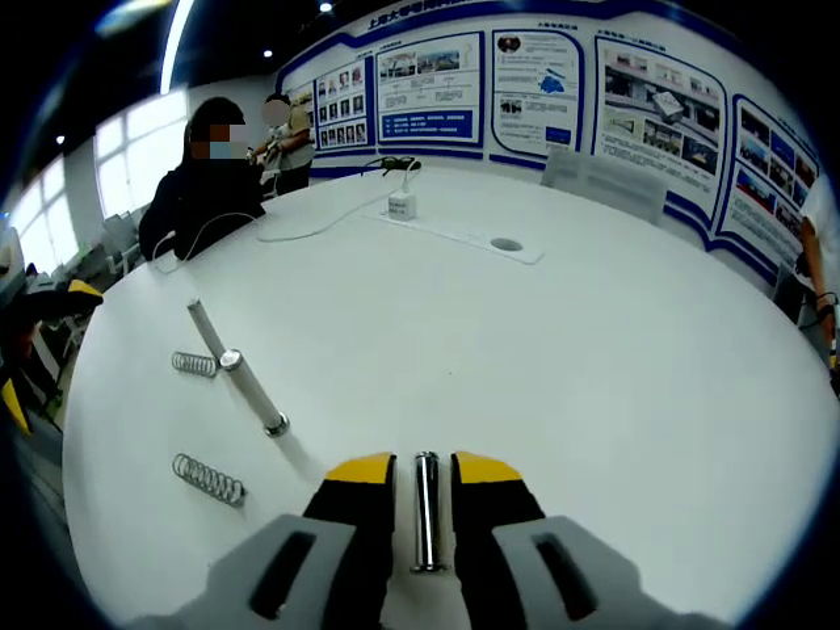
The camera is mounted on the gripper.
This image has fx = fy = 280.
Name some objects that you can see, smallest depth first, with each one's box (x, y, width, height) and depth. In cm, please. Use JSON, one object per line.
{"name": "silver metal rod", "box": [411, 452, 35, 122], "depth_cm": 8.2}
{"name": "silver metal rod", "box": [219, 349, 71, 88], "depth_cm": 10.0}
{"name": "silver metal rod", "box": [188, 298, 36, 63], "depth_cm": 14.1}
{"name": "metal coil spring", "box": [172, 352, 46, 26], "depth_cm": 16.8}
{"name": "white power adapter", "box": [388, 160, 31, 62], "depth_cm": 37.5}
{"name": "blue white poster board", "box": [315, 59, 55, 92], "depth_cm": 241.0}

